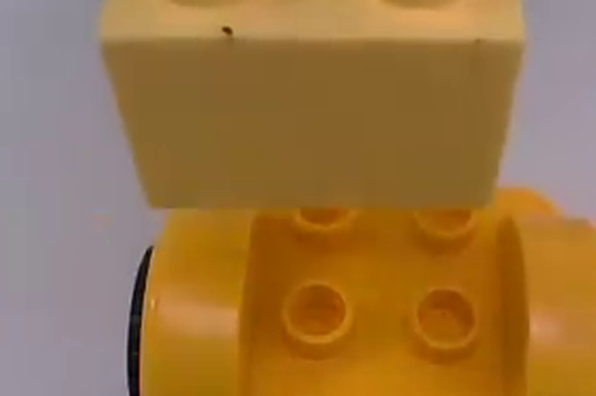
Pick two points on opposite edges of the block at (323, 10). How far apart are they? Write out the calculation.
True span ≈ 3.2 cm
Edges: (103, 10), (522, 10)
Apparent span = 522 - 103 = 419 px
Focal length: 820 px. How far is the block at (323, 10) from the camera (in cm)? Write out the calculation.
Distance = focal length * true span / apparent span = 820 * 3.2 / 419 = 6.3 cm
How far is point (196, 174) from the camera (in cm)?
7.2
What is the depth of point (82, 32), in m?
0.151
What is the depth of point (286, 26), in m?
0.062
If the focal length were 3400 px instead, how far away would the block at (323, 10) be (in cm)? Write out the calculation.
Distance = focal length * true span / apparent span = 3400 * 3.2 / 419 = 26.0 cm
